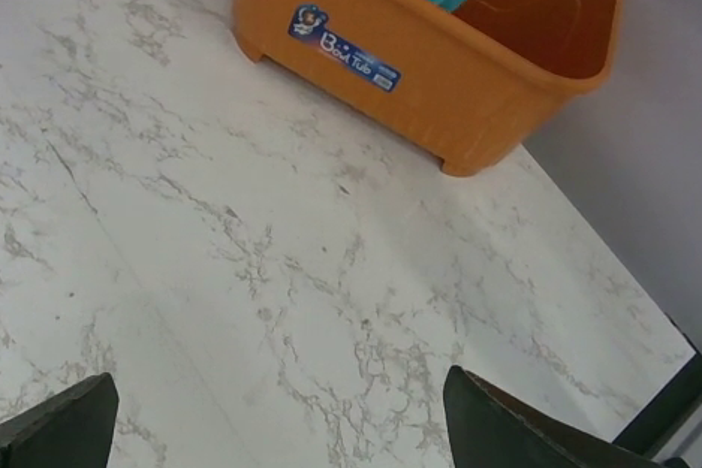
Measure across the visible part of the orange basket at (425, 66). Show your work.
Actual size ~ 31.9 cm
Opposite edges: (280, 65), (611, 65)
Size in the image = 611 - 280 = 331 px
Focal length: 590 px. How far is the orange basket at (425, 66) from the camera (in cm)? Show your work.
Distance from the camera = focal length * actual size / size in the image = 590 * 31.9 / 331 = 56.9 cm
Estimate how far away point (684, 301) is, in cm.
70.3
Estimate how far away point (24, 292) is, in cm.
45.6
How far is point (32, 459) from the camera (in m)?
0.099
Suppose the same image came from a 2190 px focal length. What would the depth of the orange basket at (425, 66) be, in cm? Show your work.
Distance from the camera = focal length * actual size / size in the image = 2190 * 31.9 / 331 = 211.1 cm
